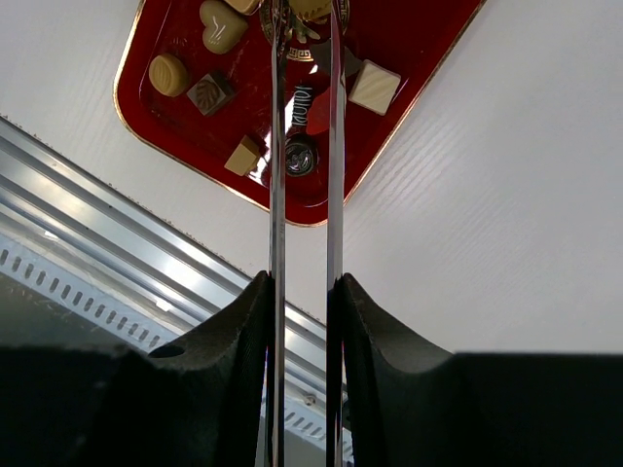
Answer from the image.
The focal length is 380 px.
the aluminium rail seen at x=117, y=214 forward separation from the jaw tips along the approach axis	120 millimetres
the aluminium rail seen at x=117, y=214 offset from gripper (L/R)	left 152 millimetres
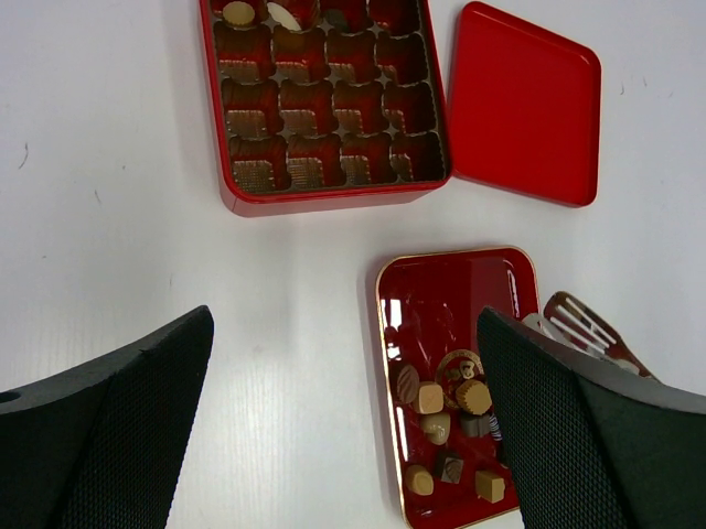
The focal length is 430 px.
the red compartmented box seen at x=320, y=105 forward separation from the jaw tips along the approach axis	252 millimetres
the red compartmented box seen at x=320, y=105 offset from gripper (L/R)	left 22 millimetres
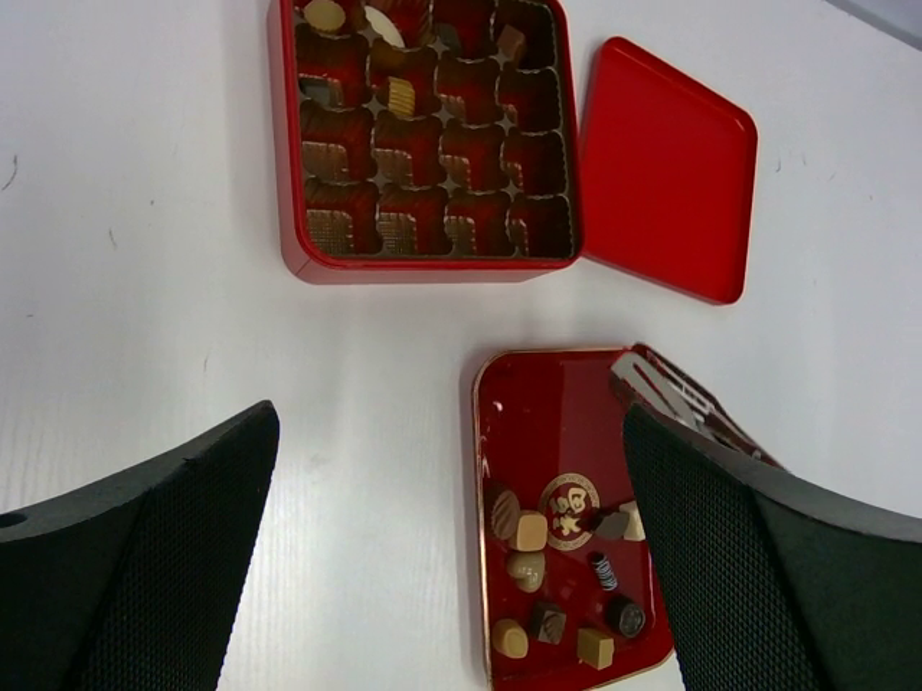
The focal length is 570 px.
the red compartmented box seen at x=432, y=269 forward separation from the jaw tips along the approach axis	161 millimetres
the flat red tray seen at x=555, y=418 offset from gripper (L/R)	right 72 millimetres
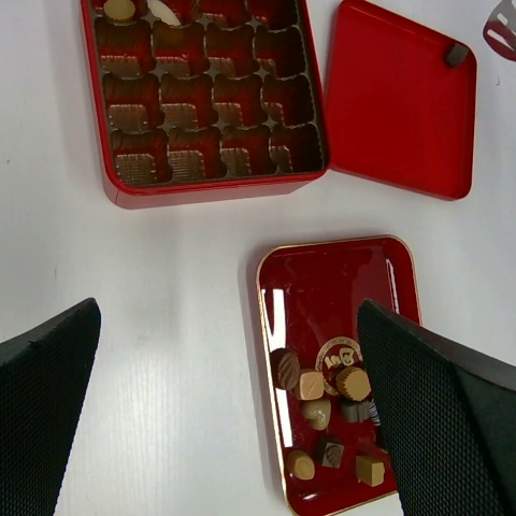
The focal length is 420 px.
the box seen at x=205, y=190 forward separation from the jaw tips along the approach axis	167 millimetres
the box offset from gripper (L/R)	left 20 millimetres
